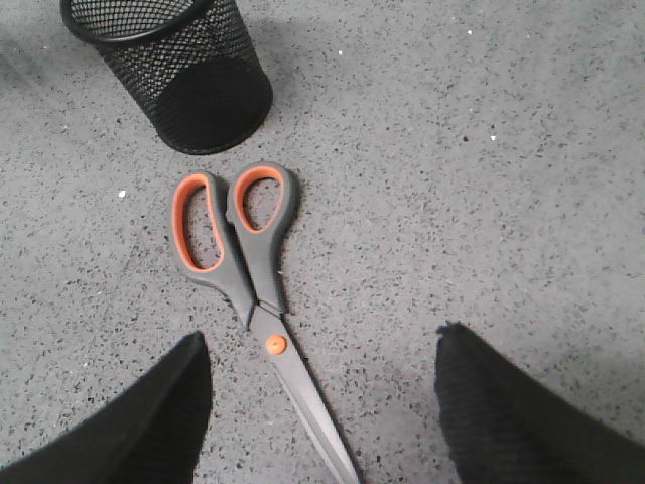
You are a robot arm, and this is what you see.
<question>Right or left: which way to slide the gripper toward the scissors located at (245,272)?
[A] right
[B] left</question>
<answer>B</answer>
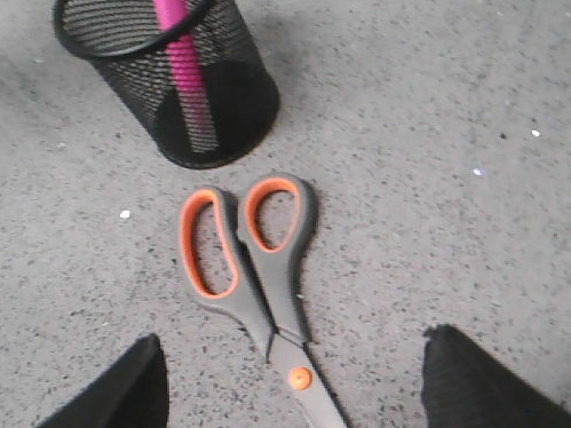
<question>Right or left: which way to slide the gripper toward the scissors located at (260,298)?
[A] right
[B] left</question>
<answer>B</answer>
